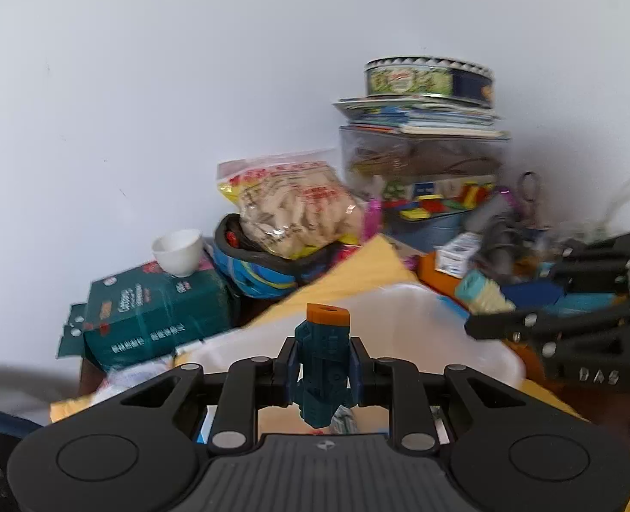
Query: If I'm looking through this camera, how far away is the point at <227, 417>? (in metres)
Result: It's about 0.067 metres away.
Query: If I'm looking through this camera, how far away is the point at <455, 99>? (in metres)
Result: It's about 0.453 metres away.
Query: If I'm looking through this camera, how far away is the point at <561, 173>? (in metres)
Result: It's about 0.503 metres away.
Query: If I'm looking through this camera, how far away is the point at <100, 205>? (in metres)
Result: It's about 0.526 metres away.
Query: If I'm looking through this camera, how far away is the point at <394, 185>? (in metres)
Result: It's about 0.607 metres away.
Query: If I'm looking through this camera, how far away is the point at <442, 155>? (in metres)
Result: It's about 0.576 metres away.
